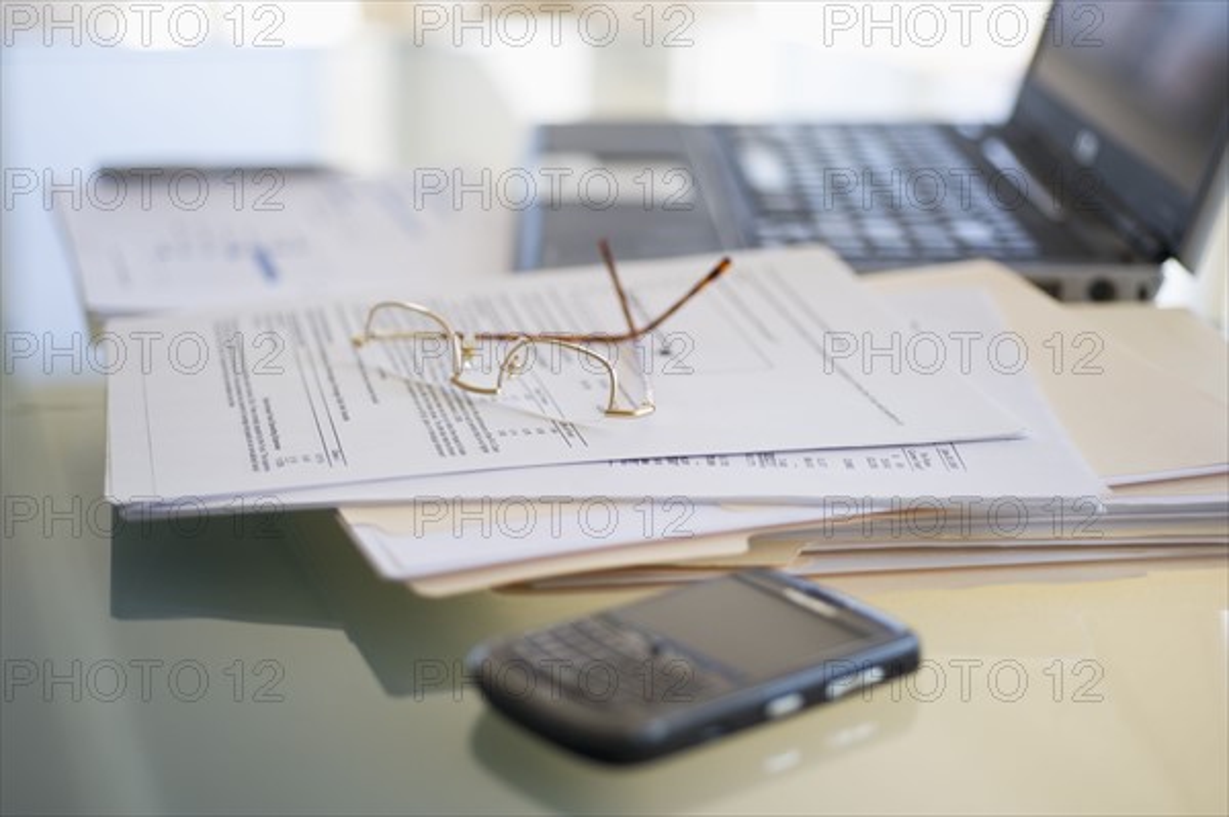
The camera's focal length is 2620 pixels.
1. Could you check which is nearer to the camera, the black mobile phone @ (689,664) or the laptop keyboard?
the black mobile phone
2. Let me know the length of the printed form @ (425,428).
258 mm
3. Tell me the distance from the camera to the eyeglasses.
789 mm
